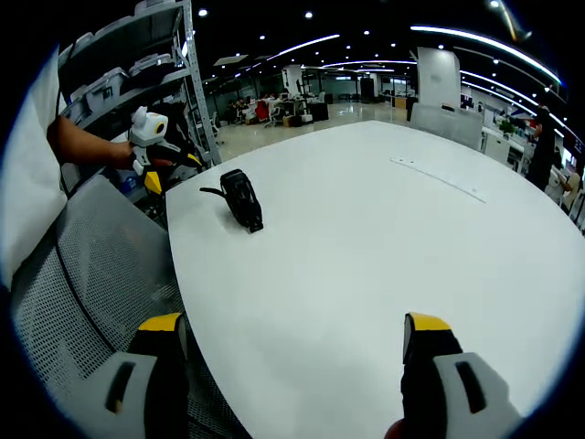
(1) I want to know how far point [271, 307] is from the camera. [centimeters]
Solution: approximately 20.6 cm
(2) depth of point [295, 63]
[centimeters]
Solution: approximately 443.7 cm
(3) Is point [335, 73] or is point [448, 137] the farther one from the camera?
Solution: point [335, 73]
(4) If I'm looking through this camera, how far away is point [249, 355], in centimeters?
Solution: approximately 16.3 cm
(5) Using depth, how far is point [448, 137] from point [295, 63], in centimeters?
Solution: approximately 592.1 cm
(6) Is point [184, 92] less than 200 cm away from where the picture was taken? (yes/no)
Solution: yes
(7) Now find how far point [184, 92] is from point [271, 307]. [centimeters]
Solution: approximately 165.2 cm
